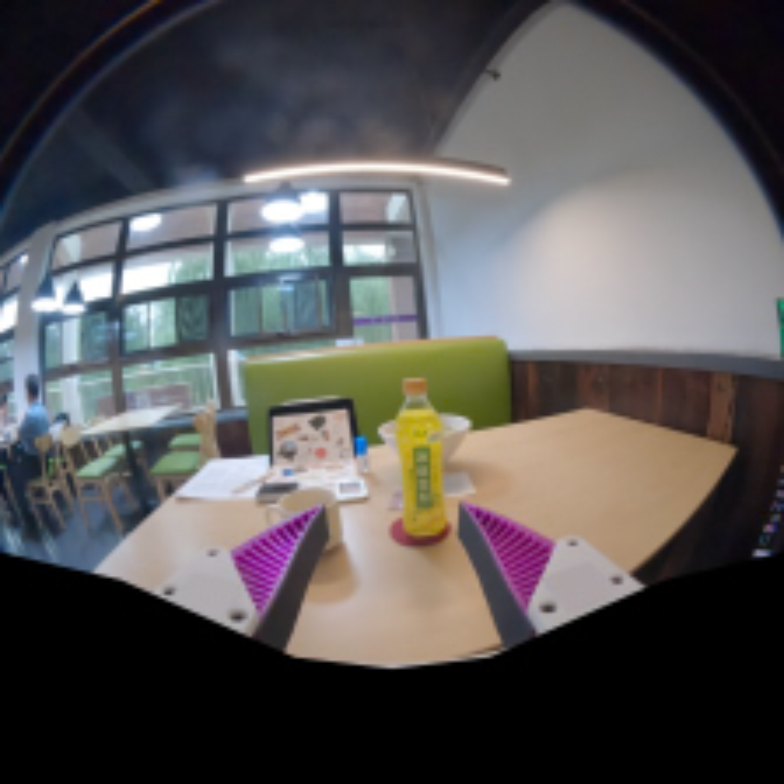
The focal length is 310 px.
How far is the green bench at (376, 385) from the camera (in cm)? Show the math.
Real size ≈ 37.4 cm
Opposite edges: (373, 344), (380, 424)
Size in the image = √((380 − 373)² + (424 − 344)²) = 80 px
Depth = focal length × real size / size in the image = 310 × 37.4 / 80 = 144.9 cm
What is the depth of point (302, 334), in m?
2.842
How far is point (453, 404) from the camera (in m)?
1.514
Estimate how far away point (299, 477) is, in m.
0.659
